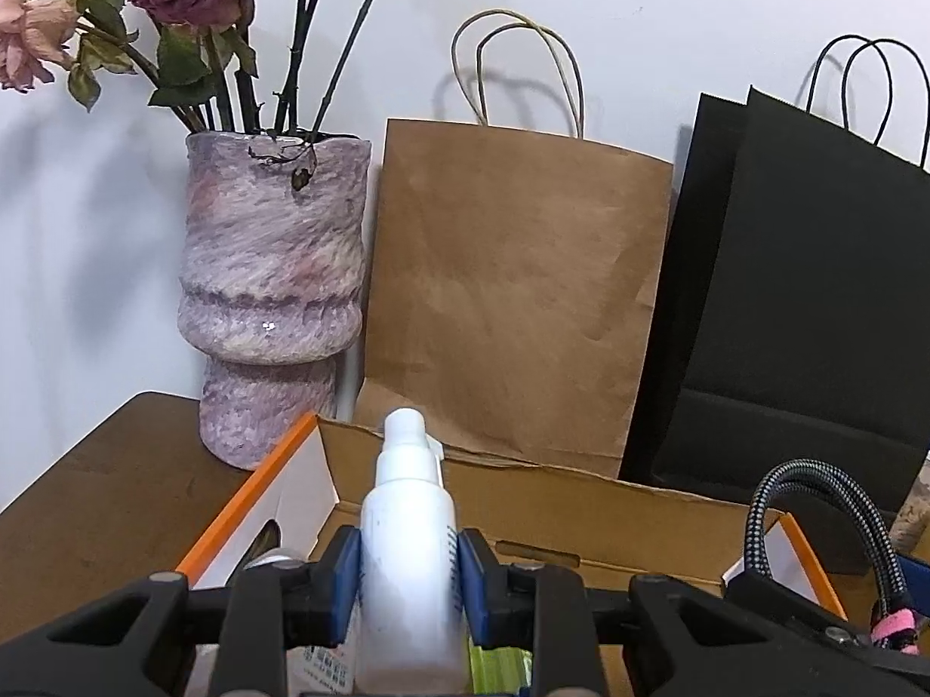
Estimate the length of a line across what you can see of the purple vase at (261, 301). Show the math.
Real span ≈ 12.5 cm
Edge pixels: (182, 297), (359, 307)
Apparent span = √((359 - 182)² + (307 - 297)²) = 177 px
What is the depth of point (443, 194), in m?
0.376
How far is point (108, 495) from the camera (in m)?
0.361
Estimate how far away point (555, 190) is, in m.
0.353
